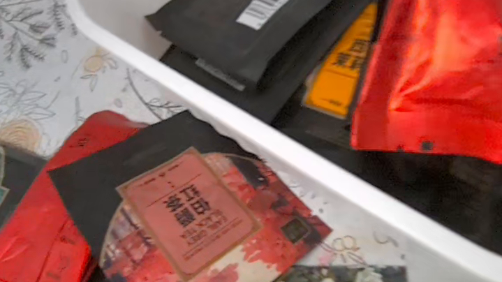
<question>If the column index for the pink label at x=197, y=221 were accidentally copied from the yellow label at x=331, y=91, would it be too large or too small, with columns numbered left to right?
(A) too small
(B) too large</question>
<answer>B</answer>
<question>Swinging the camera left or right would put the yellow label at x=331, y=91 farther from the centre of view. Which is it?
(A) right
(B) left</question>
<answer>B</answer>
